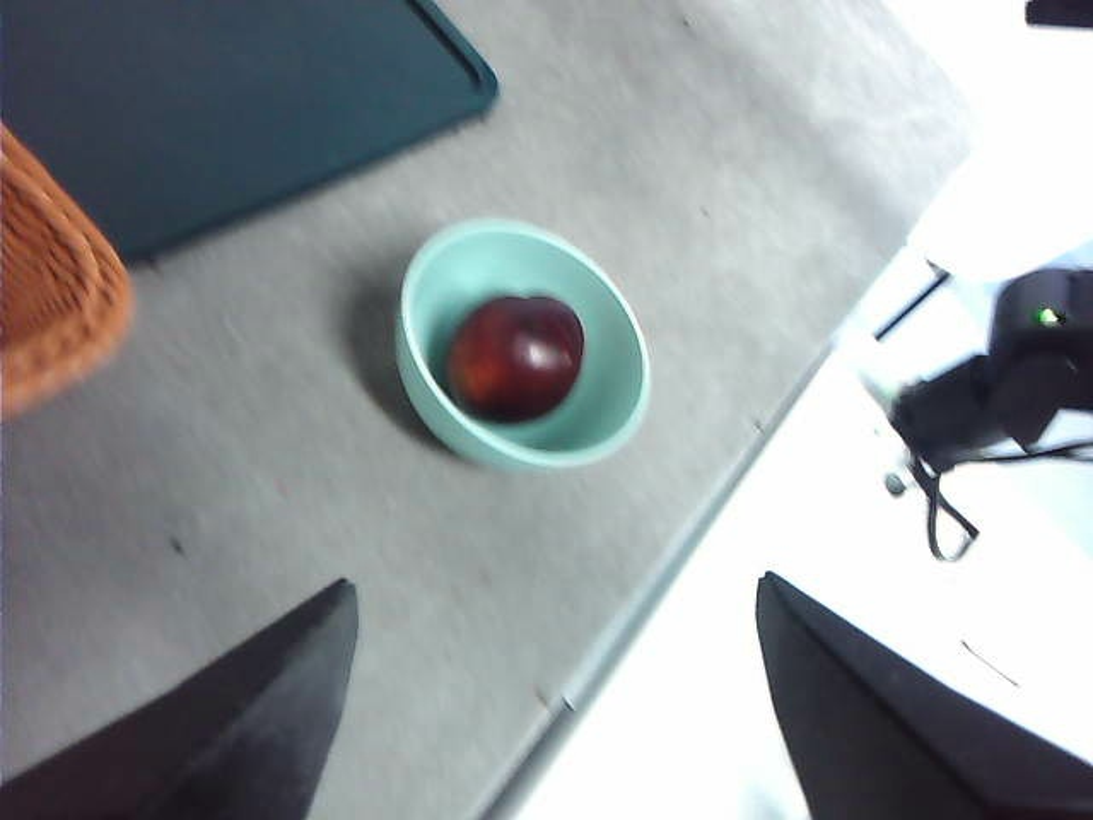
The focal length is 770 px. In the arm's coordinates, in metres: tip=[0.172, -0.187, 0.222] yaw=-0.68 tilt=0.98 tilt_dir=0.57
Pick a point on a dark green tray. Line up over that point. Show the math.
Dark green tray: pixel (207, 103)
Where the gripper would land: (321, 762)
Offset right in the picture ≈ -0.101 m
Offset up in the picture ≈ 0.279 m
Picture right, in the arm's axes = (cos(yaw), sin(yaw)) = (cos(-0.68), sin(-0.68)) = (0.778, -0.629)
Picture up, in the arm's axes = (-sin(yaw), cos(yaw)) = (0.629, 0.778)
Move = offset right · picture right + offset up · picture up = -0.101 · (0.778, -0.629) + 0.279 · (0.629, 0.778) = (0.097, 0.281) m
New position = tip + move = (0.172, -0.187) + (0.097, 0.281) = (0.269, 0.094) m
Distance to move = √(0.097² + 0.281²) = 0.297 m
Lined up to begin with (within 0.02 m)? 0.297 ≥ 0.02, so no
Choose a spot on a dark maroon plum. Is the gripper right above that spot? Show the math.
Dark maroon plum: pixel (514, 357)
Where the gripper would land: (321, 762)
Offset right in the picture ≈ 0.047 m
Offset up in the picture ≈ 0.156 m
Picture right, in the arm's axes = (cos(yaw), sin(yaw)) = (cos(-0.68), sin(-0.68)) = (0.778, -0.629)
Picture up, in the arm's axes = (-sin(yaw), cos(yaw)) = (0.629, 0.778)
Move = offset right · picture right + offset up · picture up = 0.047 · (0.778, -0.629) + 0.156 · (0.629, 0.778) = (0.135, 0.092) m
New position = tip + move = (0.172, -0.187) + (0.135, 0.092) = (0.307, -0.095) m
Distance to move = √(0.135² + 0.092²) = 0.163 m
Lined up (within 0.02 m)? 0.163 ≥ 0.02, so no
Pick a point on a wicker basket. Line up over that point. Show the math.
Wicker basket: pixel (52, 291)
Where the gripper would land: (321, 762)
Offset right in the picture ≈ -0.119 m
Offset up in the picture ≈ 0.129 m
Picture right, in the arm's axes = (cos(yaw), sin(yaw)) = (cos(-0.68), sin(-0.68)) = (0.778, -0.629)
Picture up, in the arm's axes = (-sin(yaw), cos(yaw)) = (0.629, 0.778)
Move = offset right · picture right + offset up · picture up = -0.119 · (0.778, -0.629) + 0.129 · (0.629, 0.778) = (-0.011, 0.175) m
New position = tip + move = (0.172, -0.187) + (-0.011, 0.175) = (0.161, -0.012) m
Distance to move = √((-0.011)² + 0.175²) = 0.175 m
Lined up to begin with (within 0.02 m)? 0.175 ≥ 0.02, so no
